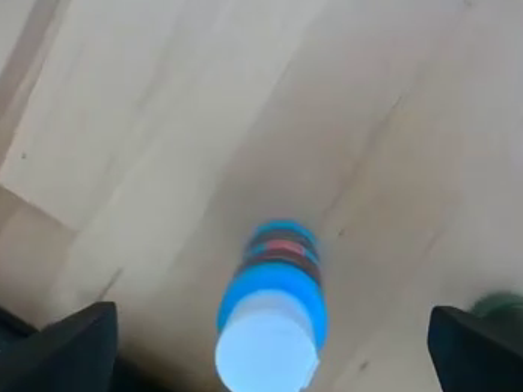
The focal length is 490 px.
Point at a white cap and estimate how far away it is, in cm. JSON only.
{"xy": [267, 353], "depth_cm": 13.0}
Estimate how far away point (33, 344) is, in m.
0.082
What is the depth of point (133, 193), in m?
0.225
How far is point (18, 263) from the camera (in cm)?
24.3
